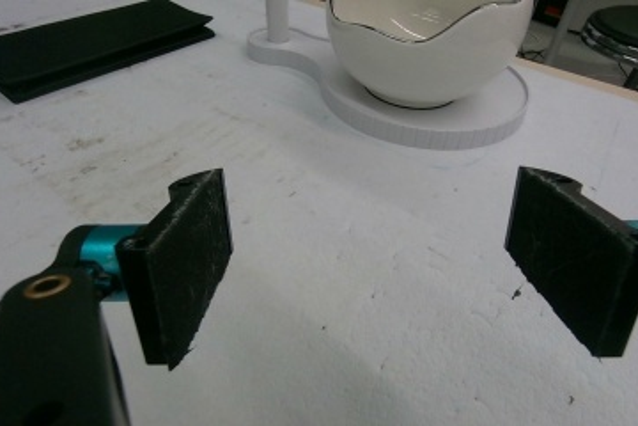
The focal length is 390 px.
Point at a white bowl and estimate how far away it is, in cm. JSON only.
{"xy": [422, 48], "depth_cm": 21.9}
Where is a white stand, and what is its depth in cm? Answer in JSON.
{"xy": [475, 121], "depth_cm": 26.7}
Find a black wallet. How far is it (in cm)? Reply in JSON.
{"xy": [34, 61], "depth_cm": 30.2}
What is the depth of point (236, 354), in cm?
15.5
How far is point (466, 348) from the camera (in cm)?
15.9
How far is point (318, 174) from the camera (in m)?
0.24
